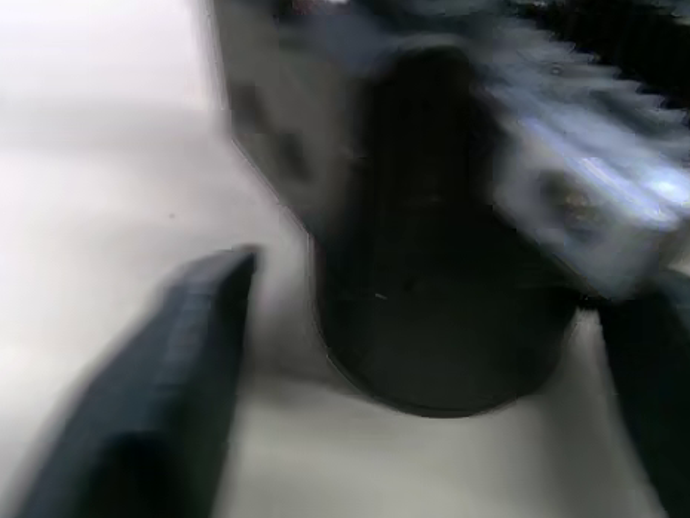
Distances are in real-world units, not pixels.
spatial distance point (290, 132) to point (374, 358) = 3.6 centimeters
point (601, 193) camera depth = 5.0 centimeters
point (475, 450) distance from lens = 8.8 centimeters
distant one of point (290, 132), point (374, 358) = Point (374, 358)
range to point (490, 462) = 8.7 centimeters
point (635, 468) distance from lens = 8.4 centimeters
depth at point (604, 324) = 7.9 centimeters
line length point (635, 468) to point (490, 462) = 2.1 centimeters
